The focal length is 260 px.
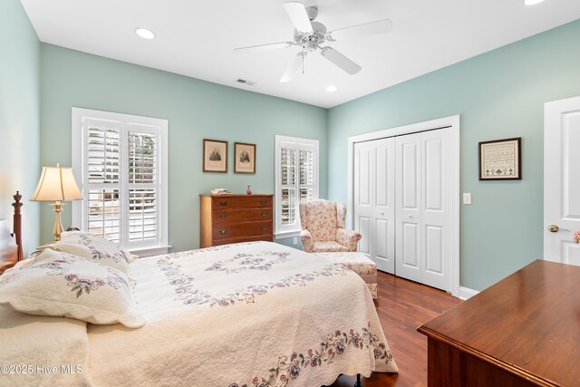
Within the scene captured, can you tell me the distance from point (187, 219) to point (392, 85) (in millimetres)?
3497

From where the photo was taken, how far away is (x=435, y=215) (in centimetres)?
341

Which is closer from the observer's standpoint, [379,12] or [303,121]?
[379,12]

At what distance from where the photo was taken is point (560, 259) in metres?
2.40

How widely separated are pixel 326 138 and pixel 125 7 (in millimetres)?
3547

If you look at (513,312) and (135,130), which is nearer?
(513,312)

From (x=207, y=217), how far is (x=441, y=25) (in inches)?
128

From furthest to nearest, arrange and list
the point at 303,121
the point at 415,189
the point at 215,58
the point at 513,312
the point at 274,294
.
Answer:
1. the point at 303,121
2. the point at 415,189
3. the point at 215,58
4. the point at 274,294
5. the point at 513,312

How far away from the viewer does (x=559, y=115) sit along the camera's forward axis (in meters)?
2.42

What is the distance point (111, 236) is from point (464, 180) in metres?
4.19

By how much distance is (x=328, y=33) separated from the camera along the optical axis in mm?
2168

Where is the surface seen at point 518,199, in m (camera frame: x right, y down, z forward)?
(2.35, 0.07, 2.71)

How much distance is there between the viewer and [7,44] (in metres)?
1.82

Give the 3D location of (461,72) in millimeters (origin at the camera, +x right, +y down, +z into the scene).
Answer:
(2036, -1429, 3127)

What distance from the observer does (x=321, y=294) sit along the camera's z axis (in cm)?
157

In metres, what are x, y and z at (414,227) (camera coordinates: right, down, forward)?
(1.72, 0.48, 3.65)

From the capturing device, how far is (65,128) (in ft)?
9.30

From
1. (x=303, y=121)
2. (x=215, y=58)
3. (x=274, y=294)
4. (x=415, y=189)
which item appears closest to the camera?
(x=274, y=294)

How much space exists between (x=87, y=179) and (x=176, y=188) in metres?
0.94

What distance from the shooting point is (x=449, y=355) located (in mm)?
818

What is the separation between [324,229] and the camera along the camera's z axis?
4.16 m

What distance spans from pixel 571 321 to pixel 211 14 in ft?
9.60

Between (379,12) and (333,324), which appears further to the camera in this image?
(379,12)
